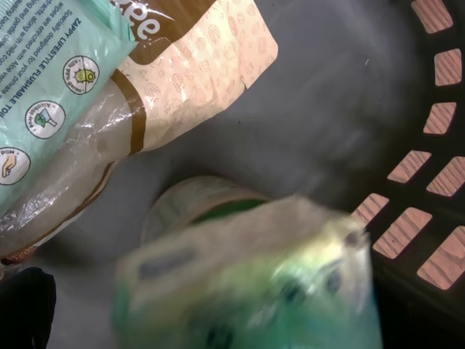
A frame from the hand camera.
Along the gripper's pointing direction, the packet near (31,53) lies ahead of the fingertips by 3.6 cm.
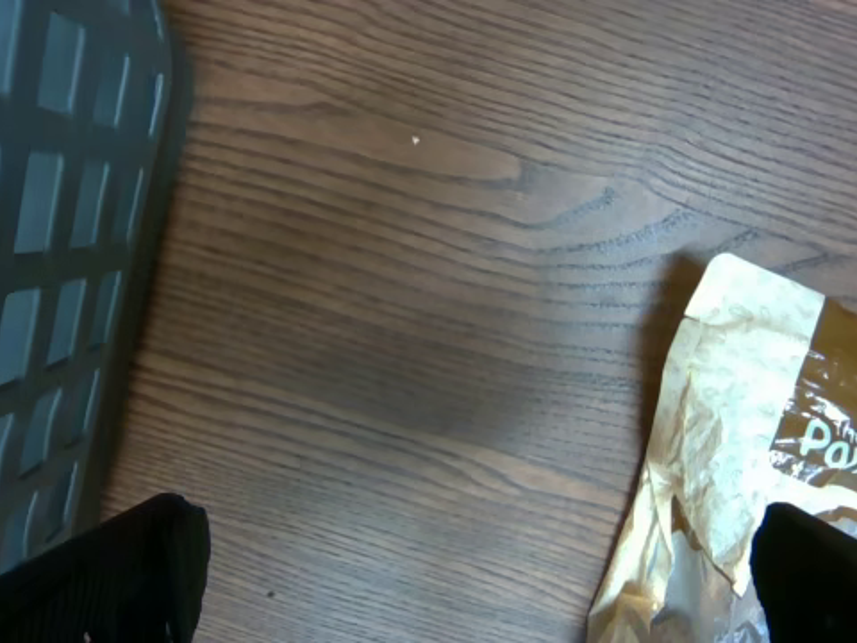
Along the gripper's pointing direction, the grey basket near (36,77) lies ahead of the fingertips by 7.4 cm.
